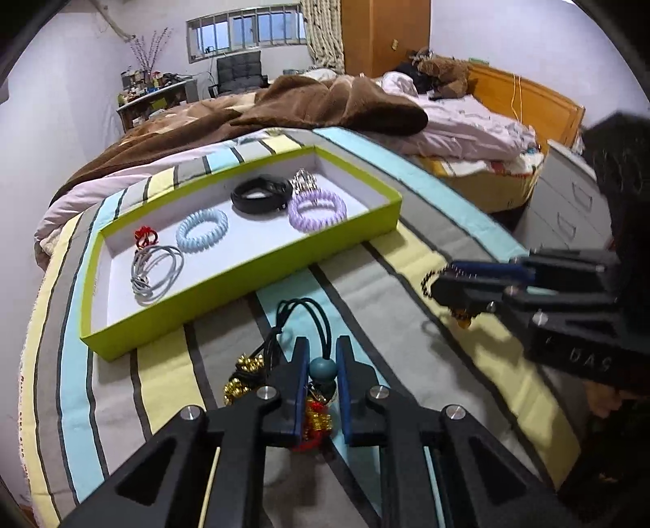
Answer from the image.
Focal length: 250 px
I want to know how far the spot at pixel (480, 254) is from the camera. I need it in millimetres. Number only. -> 199
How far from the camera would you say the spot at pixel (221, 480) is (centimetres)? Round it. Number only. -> 4
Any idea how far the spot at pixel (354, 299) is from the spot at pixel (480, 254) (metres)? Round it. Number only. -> 0.13
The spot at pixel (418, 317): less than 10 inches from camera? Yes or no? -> yes
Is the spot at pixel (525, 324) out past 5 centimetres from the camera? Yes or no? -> yes
